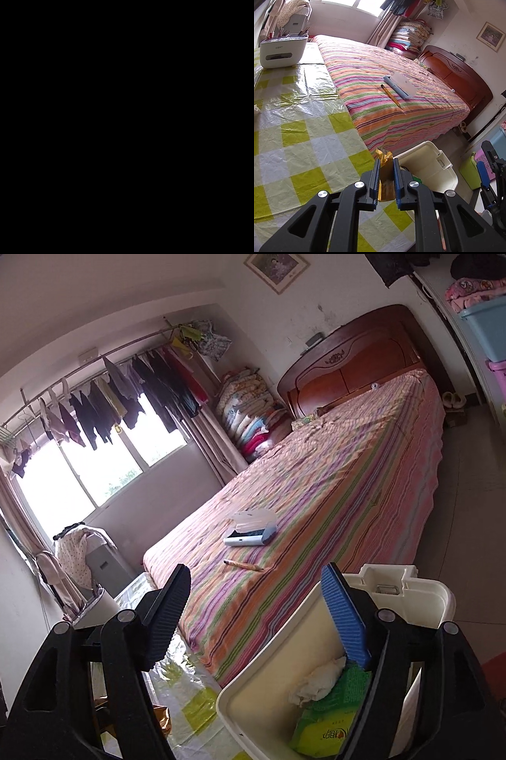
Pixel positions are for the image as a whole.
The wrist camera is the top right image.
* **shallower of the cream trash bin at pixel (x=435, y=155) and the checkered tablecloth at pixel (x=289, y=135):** checkered tablecloth
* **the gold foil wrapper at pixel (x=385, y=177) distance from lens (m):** 0.100
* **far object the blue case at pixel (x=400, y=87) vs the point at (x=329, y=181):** blue case at pixel (x=400, y=87)
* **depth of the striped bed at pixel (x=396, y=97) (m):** 0.449
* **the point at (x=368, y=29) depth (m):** 2.061
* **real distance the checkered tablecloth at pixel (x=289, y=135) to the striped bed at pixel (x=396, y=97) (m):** 0.380
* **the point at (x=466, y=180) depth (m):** 0.976
